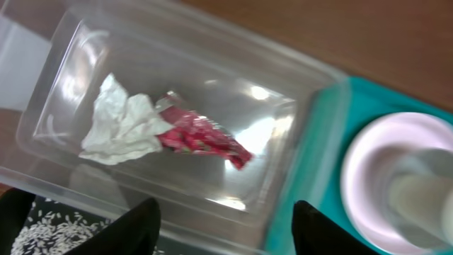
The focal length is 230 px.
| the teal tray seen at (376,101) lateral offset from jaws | Right: 21 centimeters. |
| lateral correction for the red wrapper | Left: 3 centimeters. |
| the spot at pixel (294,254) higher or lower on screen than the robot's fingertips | Lower. |
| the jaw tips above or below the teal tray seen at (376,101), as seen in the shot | Below. |
